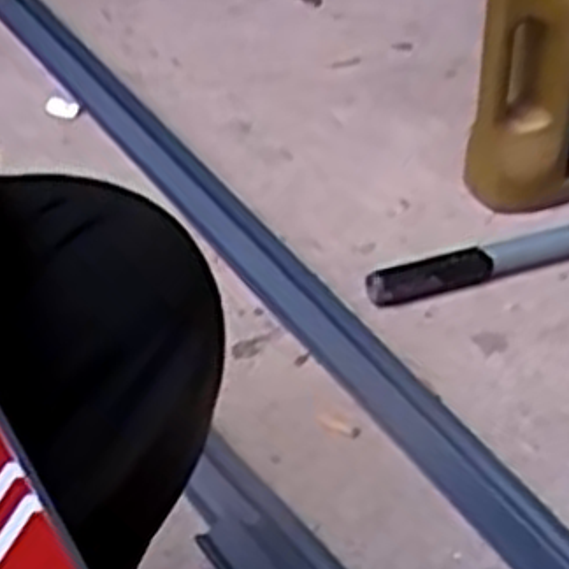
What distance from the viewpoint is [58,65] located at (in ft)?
3.83

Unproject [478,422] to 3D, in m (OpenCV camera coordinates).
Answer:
(0.141, 0.100, 0.853)

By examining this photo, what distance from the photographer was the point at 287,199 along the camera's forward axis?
1071mm

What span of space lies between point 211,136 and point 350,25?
208 millimetres

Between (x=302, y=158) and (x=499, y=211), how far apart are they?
19.0 cm

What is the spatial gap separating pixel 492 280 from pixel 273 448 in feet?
0.82

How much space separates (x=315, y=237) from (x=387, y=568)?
344 millimetres

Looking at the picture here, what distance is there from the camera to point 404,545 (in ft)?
2.52

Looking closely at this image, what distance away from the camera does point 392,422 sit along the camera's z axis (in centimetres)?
84.4

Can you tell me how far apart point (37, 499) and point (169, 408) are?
14.0cm

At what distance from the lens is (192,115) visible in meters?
1.16

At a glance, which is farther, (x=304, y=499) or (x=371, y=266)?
(x=371, y=266)

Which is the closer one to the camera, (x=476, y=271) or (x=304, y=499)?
(x=304, y=499)

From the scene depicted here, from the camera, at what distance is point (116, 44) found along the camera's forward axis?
1.24 m

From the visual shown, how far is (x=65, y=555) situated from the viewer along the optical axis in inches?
11.62

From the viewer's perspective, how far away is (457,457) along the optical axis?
31.68 inches

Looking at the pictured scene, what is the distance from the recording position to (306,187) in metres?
1.07

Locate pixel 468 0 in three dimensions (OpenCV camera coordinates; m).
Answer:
(0.188, -0.288, 1.230)

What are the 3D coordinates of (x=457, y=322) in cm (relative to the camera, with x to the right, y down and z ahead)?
(13.6, 2.9, 92.8)

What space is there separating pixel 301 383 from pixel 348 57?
433 mm
